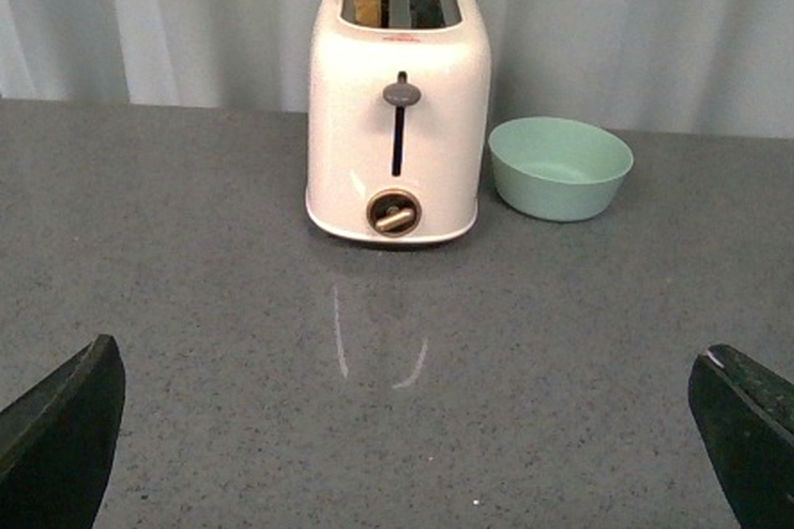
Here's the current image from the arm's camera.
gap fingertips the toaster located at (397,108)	38 cm
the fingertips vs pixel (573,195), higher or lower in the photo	lower
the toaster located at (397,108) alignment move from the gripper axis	3 cm to the right, then 11 cm down
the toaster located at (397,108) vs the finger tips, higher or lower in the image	higher
